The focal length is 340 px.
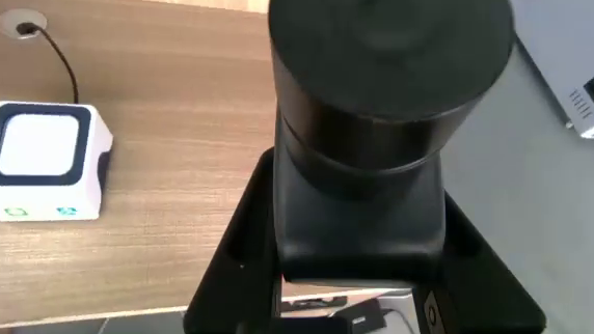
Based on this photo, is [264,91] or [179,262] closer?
[179,262]

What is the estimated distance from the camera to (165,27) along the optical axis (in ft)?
1.723

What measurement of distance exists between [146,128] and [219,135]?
0.092 meters

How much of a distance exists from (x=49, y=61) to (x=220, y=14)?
254 millimetres

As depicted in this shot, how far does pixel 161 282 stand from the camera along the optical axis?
36.5cm

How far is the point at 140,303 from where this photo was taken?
0.352 metres

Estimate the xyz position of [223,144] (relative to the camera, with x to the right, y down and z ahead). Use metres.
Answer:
(-0.099, -0.030, 0.461)

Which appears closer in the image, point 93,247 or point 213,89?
point 93,247

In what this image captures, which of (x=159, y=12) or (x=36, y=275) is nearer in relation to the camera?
(x=36, y=275)

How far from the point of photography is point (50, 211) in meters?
0.356

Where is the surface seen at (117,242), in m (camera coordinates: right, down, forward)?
(-0.196, 0.083, 0.375)

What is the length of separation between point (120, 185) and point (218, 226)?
12.5cm

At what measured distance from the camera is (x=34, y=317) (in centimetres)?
32.6

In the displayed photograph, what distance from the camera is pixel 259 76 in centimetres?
52.8

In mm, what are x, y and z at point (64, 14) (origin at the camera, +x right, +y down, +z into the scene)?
(-329, -218, 492)

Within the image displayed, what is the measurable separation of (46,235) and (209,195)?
0.171 meters

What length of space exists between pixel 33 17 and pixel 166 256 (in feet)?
1.276

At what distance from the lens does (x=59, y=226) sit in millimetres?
367

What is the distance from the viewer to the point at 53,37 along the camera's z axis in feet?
1.547

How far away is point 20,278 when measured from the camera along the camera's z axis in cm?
33.8

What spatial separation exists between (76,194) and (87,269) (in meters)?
0.080
